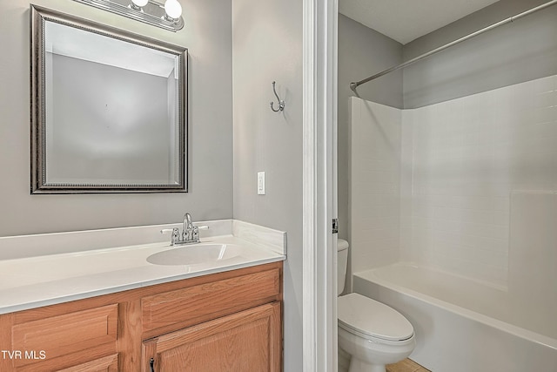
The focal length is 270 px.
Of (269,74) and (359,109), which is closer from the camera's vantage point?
(269,74)

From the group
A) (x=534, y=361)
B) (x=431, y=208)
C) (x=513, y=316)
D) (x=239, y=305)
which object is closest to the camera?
(x=239, y=305)

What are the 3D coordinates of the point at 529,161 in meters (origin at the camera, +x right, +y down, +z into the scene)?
(1.67, -0.16, 1.82)

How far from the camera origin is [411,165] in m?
2.46

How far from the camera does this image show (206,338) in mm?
1027

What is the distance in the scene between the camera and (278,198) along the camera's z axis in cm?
127

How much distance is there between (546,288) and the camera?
5.56ft

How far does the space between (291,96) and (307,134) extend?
8.5 inches

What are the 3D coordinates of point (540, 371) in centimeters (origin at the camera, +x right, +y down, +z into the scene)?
(125, 89, 131)

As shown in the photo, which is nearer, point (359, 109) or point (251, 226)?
point (251, 226)

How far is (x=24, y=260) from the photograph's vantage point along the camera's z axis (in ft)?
3.72

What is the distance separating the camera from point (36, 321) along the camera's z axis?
76 cm

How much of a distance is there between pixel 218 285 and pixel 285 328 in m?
0.41

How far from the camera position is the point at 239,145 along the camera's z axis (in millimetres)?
1611

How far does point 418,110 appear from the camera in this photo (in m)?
2.40

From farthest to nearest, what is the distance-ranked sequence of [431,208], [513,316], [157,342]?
[431,208] > [513,316] > [157,342]

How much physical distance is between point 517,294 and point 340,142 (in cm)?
157

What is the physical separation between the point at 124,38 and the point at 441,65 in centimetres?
232

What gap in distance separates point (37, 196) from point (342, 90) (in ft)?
6.44

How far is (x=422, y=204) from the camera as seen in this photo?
239 centimetres

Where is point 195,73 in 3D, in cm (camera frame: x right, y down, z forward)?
(-48, -64, 157)

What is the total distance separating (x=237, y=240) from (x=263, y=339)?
532 mm

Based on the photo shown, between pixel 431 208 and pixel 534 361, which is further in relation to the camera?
pixel 431 208
